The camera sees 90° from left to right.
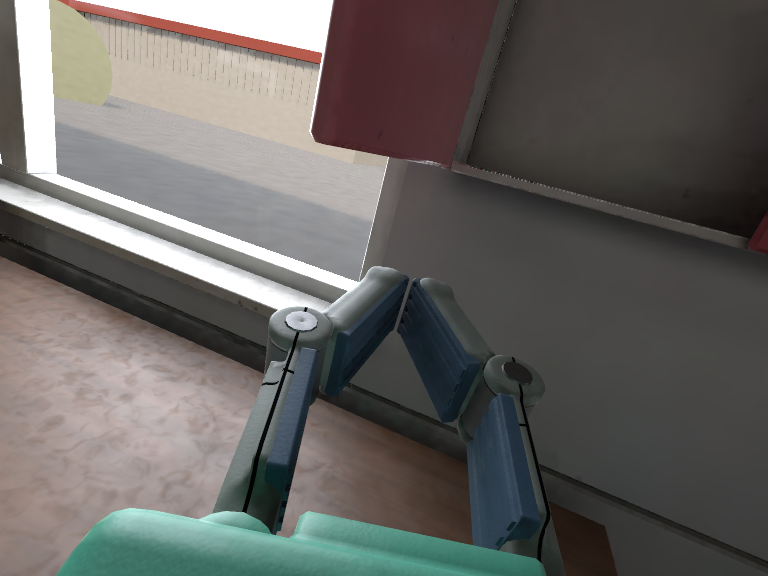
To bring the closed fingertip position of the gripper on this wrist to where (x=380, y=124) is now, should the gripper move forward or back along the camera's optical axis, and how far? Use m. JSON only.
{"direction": "forward", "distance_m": 0.080}

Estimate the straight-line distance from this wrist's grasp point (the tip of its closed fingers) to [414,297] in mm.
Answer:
7

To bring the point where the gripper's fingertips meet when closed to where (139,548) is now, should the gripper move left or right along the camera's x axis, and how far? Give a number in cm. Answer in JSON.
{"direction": "left", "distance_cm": 2.9}

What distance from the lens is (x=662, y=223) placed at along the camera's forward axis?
0.417m

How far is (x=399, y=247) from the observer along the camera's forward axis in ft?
2.184

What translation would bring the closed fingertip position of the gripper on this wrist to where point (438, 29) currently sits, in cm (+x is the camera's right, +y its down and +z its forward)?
(2.9, -17.5, 11.8)

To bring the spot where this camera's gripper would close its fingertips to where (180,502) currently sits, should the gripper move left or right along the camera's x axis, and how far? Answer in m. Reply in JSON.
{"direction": "left", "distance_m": 0.256}

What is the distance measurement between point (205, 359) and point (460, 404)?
2.428 ft

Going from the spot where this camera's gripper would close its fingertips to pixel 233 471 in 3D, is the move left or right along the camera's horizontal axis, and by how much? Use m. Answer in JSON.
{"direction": "left", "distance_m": 0.032}

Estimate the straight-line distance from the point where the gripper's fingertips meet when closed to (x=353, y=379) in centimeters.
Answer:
66.7

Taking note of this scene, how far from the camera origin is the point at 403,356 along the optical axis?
2.355ft

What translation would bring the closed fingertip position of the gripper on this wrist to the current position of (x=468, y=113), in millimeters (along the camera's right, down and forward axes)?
(96, -221, 336)

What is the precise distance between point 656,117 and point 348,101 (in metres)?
0.518

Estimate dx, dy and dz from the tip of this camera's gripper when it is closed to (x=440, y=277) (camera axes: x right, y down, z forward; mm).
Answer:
(91, -27, 529)

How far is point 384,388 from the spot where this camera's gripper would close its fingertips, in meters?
0.651

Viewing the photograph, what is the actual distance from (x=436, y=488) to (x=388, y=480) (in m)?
0.076

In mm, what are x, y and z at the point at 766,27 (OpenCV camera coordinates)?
(444, -303, 444)

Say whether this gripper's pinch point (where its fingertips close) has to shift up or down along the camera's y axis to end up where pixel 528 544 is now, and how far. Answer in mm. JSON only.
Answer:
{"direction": "down", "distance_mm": 35}

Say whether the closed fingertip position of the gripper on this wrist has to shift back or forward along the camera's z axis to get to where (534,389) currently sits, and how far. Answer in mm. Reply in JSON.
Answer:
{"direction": "back", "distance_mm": 36}

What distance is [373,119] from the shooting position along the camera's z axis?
196mm
